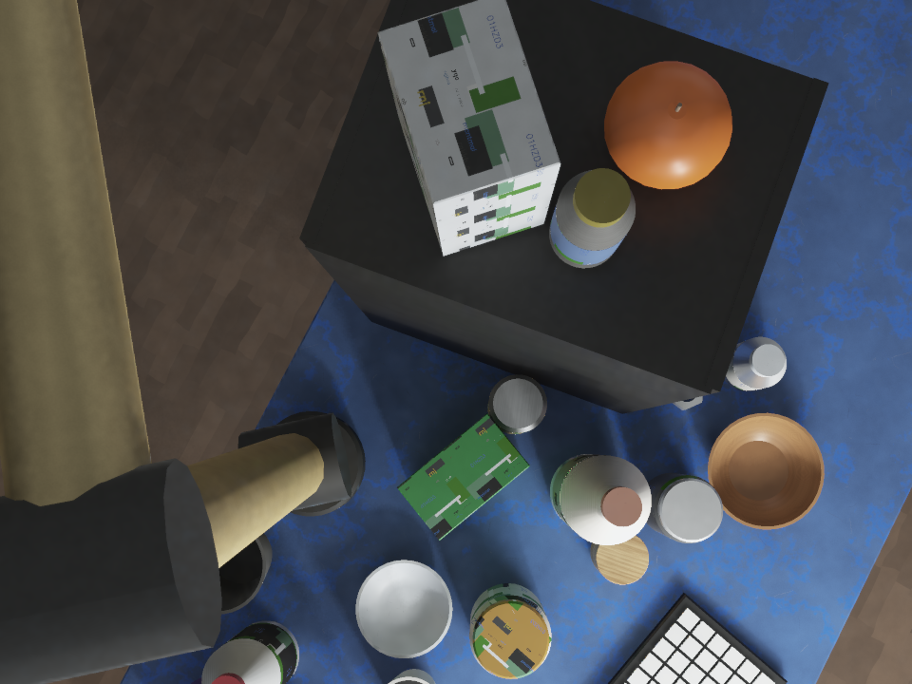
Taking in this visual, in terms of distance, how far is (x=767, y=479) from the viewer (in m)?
1.22

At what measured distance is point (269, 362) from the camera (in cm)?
205.7

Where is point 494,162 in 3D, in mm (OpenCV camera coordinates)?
(19, -89, 604)

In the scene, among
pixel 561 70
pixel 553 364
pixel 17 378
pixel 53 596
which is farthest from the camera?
pixel 553 364

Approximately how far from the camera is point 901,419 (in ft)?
4.01

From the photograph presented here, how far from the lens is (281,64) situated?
6.892 feet

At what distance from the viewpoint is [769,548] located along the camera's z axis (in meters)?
1.21

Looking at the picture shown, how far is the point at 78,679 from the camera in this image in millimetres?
2019

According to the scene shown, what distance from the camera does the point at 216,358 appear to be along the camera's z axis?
2.06m

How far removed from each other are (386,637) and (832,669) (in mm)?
1078

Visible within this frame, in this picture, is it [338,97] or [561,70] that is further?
[338,97]

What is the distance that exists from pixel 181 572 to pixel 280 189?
1655 mm

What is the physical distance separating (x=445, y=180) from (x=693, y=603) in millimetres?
724

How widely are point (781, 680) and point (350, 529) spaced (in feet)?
1.47

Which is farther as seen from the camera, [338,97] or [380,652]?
[338,97]

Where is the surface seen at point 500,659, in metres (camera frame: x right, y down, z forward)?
(0.040, 0.285, 1.090)

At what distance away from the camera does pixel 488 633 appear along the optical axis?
109.2cm
